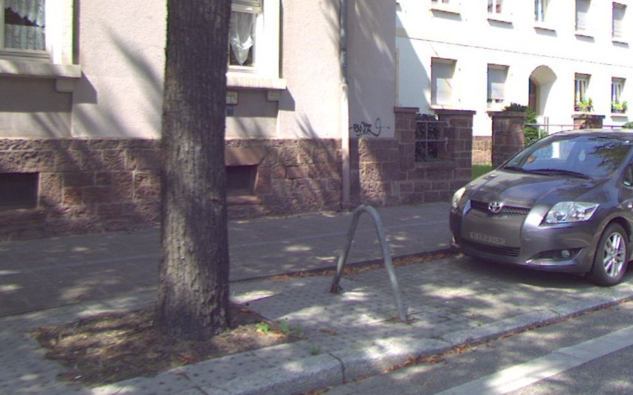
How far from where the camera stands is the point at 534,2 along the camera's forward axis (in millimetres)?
23377

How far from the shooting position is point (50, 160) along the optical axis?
7982 millimetres

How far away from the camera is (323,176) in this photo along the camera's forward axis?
1049cm

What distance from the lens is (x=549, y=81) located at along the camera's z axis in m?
24.9

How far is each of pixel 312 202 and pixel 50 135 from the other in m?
3.99

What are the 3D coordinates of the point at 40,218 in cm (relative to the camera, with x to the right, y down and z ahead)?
(-320, 22, 800)

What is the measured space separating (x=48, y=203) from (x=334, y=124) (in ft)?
14.6

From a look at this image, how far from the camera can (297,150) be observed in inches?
401

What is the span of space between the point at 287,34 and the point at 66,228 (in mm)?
4071

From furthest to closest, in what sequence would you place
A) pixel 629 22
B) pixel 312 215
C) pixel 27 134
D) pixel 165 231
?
1. pixel 629 22
2. pixel 312 215
3. pixel 165 231
4. pixel 27 134

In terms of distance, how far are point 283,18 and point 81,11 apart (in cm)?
298

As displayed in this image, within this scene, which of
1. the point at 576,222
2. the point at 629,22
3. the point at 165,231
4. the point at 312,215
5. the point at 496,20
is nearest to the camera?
the point at 576,222

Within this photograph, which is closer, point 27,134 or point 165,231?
point 27,134

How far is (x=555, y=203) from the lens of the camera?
21.3ft

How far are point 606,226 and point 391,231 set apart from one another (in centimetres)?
274

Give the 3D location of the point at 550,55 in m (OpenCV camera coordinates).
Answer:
(8.52, -4.98, 24.19)

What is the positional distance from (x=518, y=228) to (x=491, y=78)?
1685cm

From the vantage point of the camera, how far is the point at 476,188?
23.8ft

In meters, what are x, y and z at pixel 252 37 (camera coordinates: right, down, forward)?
(-0.94, -2.27, 9.86)

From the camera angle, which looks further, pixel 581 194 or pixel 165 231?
pixel 165 231

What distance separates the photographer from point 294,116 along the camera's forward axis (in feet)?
33.4

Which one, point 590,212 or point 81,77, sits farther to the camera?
point 81,77

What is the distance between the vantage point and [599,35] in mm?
26108
